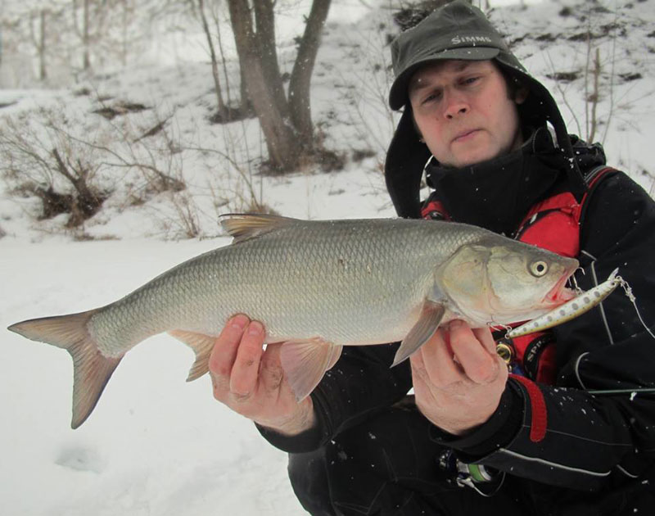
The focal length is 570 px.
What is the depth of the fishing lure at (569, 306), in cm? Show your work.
Opposite edges: (512, 338), (621, 276)
True size ~ 11.6 cm
Apparent size = sqrt((621 - 512)**2 + (338 - 276)**2) = 125 px
Depth = focal length * true size / apparent size = 570 * 11.6 / 125 = 52.9 cm
